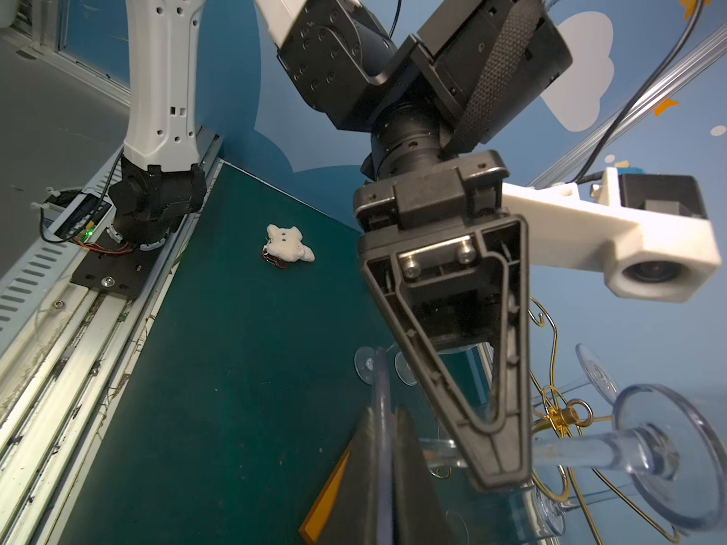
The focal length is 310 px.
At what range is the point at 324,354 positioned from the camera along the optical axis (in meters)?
0.56

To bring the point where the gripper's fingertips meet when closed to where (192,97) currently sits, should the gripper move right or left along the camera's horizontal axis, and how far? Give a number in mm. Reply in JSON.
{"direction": "left", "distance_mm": 197}

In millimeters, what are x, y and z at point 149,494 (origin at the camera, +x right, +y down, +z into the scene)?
(-220, 214, 346)

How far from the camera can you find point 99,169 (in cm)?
48.4

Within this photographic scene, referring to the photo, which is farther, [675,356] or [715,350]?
[675,356]

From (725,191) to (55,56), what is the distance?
121.5 centimetres

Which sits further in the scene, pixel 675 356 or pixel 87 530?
pixel 675 356

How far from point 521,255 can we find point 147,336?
45.9 centimetres

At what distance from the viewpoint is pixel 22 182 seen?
414 mm

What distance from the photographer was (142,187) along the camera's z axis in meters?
0.37

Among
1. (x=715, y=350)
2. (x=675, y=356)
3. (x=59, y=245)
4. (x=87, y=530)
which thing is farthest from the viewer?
(x=675, y=356)

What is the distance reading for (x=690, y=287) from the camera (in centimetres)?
13.4

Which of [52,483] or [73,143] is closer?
[52,483]

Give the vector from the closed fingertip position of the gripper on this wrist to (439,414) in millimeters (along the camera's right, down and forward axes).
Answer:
(24, 5, 17)

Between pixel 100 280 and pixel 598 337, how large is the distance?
2.800ft

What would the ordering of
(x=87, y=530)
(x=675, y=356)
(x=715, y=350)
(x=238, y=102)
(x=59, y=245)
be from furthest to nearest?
(x=238, y=102) > (x=675, y=356) > (x=715, y=350) > (x=59, y=245) > (x=87, y=530)

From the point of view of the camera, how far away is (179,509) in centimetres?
35.3

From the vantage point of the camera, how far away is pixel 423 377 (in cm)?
11.7

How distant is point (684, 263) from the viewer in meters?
0.12

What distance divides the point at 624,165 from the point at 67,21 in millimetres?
1150

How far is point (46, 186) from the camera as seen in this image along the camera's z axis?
428 mm

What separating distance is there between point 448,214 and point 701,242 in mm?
107

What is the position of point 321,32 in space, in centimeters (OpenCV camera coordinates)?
(-2.7, -14.5, 18.8)

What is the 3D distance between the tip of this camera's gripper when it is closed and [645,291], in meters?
0.15

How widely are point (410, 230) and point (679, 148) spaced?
31.92 inches

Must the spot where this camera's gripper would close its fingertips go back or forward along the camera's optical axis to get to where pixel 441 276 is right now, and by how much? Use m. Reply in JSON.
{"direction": "forward", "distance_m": 0.034}

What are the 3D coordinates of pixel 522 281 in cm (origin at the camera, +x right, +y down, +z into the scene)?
(6.4, 0.3, 11.9)
